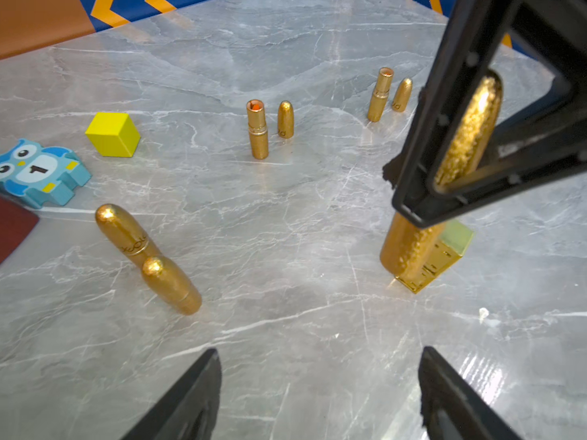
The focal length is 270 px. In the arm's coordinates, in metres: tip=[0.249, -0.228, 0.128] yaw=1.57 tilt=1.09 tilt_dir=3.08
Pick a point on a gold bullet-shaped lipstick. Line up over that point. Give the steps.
Gold bullet-shaped lipstick: at (165, 277)
Going straight down, the gripper lands at: (303, 386)
Gap right in the picture ≈ -0.084 m
Gap up in the picture ≈ 0.046 m
Picture right, in the arm's axes = (cos(yaw), sin(yaw)) = (cos(1.57), sin(1.57)) = (0.001, 1.000)
Picture up, in the arm's axes = (-sin(yaw), cos(yaw)) = (-1.000, 0.001)
Move = gap right × picture right + gap up × picture up = -0.084 × (0.001, 1.000) + 0.046 × (-1.000, 0.001) = (-0.046, -0.084) m
New position = tip + move = (0.249, -0.228) + (-0.046, -0.084) = (0.203, -0.312) m
Distance to move = √((-0.046)² + (-0.084)²) = 0.096 m
Lined up already (within 0.02 m)? 0.096 ≥ 0.02, so no
